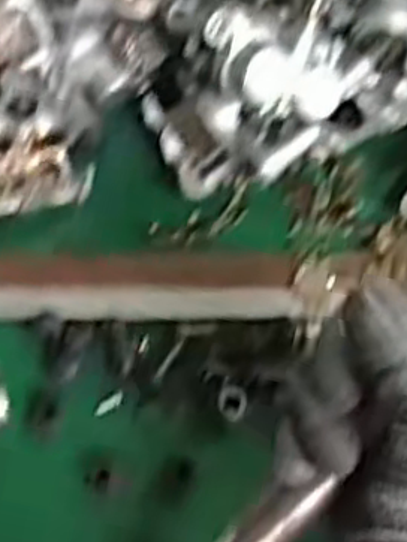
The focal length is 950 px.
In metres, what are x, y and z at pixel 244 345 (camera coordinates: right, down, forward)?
(0.020, 0.037, 0.479)

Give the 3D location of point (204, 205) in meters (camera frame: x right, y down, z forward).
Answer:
(0.000, -0.036, 0.536)

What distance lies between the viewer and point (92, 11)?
51.7cm

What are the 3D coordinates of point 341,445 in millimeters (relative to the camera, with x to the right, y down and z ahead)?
(47, 60, 331)

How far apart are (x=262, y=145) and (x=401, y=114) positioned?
0.076 metres

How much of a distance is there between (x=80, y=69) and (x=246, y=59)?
12.8cm

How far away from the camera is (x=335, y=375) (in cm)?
34.1

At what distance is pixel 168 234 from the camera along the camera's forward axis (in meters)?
0.521

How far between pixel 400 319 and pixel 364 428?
1.77 inches

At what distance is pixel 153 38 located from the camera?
54.7 centimetres

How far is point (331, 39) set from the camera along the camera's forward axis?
19.86 inches

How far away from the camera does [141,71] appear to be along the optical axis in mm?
554

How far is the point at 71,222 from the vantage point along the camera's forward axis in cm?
55.9

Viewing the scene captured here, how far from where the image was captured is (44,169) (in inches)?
21.07

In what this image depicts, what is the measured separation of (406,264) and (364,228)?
0.104ft

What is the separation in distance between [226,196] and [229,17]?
104mm

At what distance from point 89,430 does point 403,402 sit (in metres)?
0.198

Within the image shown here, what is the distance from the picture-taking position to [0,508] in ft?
1.648
